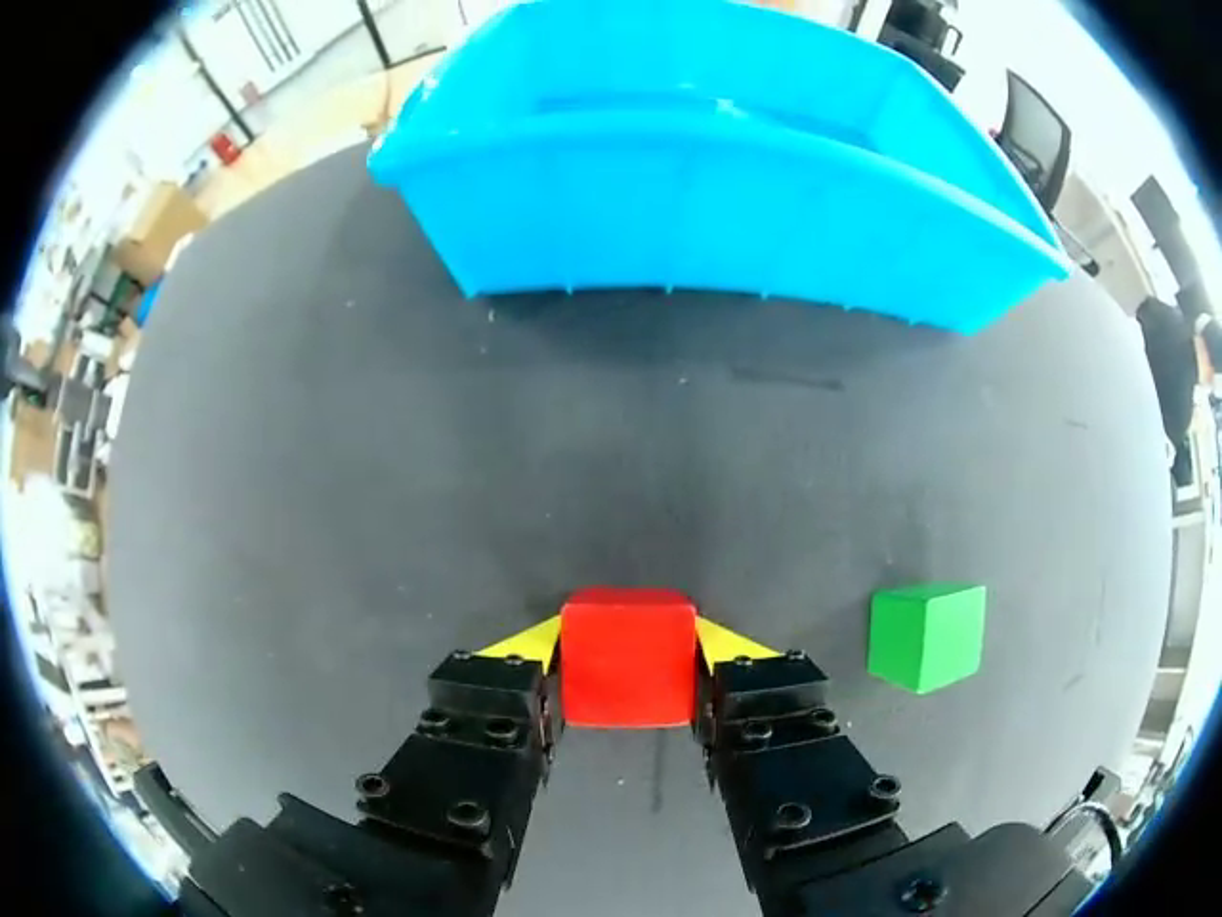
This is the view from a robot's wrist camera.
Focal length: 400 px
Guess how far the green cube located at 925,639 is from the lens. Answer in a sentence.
The camera is 83mm from the green cube located at 925,639.
